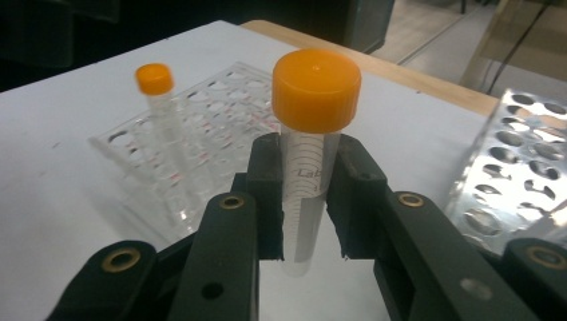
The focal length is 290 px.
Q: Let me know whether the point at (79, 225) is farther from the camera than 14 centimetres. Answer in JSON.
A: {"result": true}
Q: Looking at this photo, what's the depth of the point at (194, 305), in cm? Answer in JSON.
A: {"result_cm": 4.4}
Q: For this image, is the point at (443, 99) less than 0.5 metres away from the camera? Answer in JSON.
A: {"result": true}
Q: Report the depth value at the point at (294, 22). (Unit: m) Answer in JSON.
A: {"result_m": 1.394}
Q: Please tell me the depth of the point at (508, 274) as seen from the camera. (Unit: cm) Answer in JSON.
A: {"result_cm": 5.7}
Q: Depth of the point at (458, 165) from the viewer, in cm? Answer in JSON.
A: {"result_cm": 29.9}
